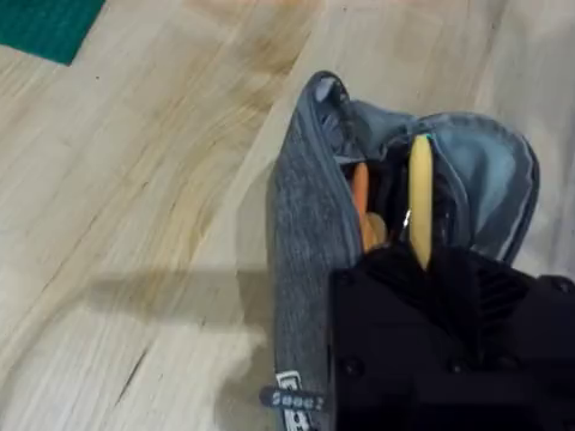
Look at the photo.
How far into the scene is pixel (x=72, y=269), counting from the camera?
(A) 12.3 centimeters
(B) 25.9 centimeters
B
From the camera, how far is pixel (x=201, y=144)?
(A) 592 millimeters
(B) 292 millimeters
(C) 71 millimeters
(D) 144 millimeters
B
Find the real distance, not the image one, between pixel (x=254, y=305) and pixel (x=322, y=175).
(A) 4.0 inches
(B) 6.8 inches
A
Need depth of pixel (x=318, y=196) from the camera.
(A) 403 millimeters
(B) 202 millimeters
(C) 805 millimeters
B
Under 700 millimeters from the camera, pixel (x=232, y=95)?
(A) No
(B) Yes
B
